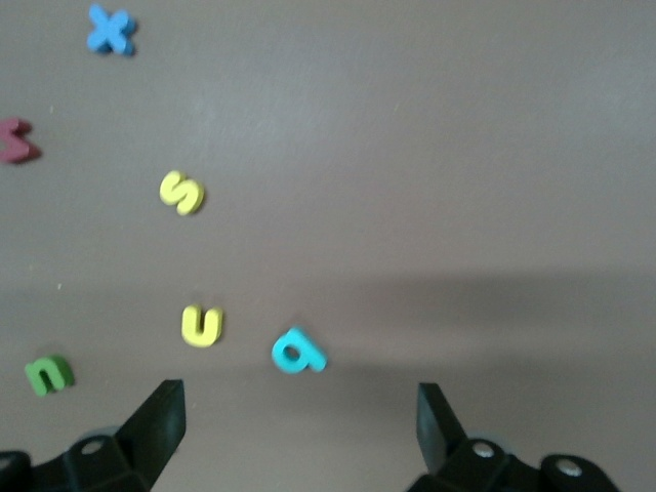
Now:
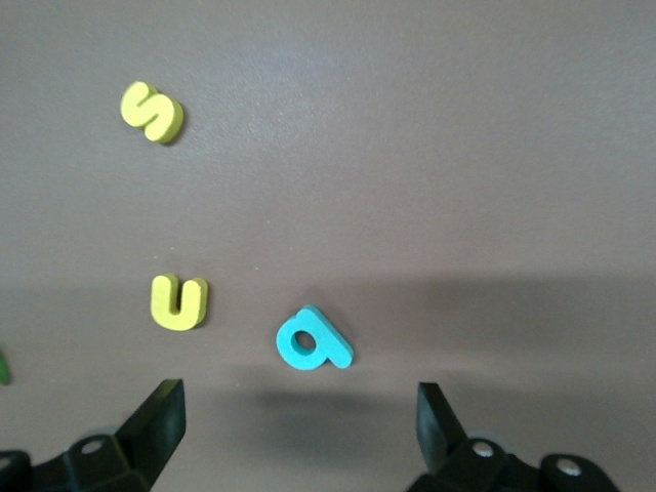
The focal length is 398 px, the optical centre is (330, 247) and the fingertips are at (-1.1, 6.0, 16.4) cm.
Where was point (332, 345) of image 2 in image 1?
[311, 355]
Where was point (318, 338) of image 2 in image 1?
[301, 350]
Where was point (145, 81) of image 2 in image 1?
[177, 169]
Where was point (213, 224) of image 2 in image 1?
[226, 269]
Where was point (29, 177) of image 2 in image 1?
[89, 239]
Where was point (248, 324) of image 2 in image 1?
[251, 340]
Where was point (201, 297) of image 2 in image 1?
[218, 322]
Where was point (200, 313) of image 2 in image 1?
[217, 333]
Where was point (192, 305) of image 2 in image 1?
[211, 328]
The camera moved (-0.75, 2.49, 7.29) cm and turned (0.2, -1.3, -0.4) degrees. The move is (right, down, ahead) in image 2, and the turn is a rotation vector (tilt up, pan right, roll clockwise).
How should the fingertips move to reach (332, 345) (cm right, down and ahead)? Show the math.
Match in image 1: (311, 355)
Lens distortion: small
Corrected for the turn = (311, 355) rotated by (-0.2, 1.3, 0.4) degrees = (319, 356)
Shift in x = 319 - 332 = -13 px
Pixels from centre = 319 - 330 = -11 px
Depth = (focal length * move right - pixels from centre * move ahead) / shift = (398 * (-0.75) - (-11) * 7.29) / (-13) = (-298.5 - (-80.19)) / (-13) = -218.31 / (-13) = 16.8 cm
Right of the camera = (x - centre x) * depth / focal length = (332 - 330) * 16.8 / 398 = 0.1 cm
Down from the camera = (y - centre y) * depth / focal length = (345 - 247) * 16.8 / 398 = 4.1 cm
Offset = (right, down, depth) - fingertips = (0.1, 4.1, 16.8) - (-1.1, 6.0, 16.4) = (1.2, -1.9, 0.4) cm
If I closed now, would that point be between the fingertips? maybe
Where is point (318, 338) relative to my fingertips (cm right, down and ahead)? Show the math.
Match in image 1: (301, 350)
Lens distortion: small
Corrected for the turn = (301, 350) rotated by (-0.2, 1.3, 0.4) degrees = (309, 351)
Shift in y = 351 - 338 = 13 px
Pixels from centre = 351 - 247 = 104 px
Depth = (focal length * move down - pixels from centre * move ahead) / shift = (398 * 2.49 - 104 * 7.29) / 13 = (991.02 - 758.16) / 13 = 232.86 / 13 = 17.9 cm
Right of the camera = (x - centre x) * depth / focal length = (318 - 330) * 17.9 / 398 = -0.5 cm
Down from the camera = (y - centre y) * depth / focal length = (338 - 247) * 17.9 / 398 = 4.1 cm
Offset = (right, down, depth) - fingertips = (-0.5, 4.1, 17.9) - (-1.1, 6.0, 16.4) = (0.6, -1.9, 1.5) cm
If I closed now, would that point be between the fingertips? no
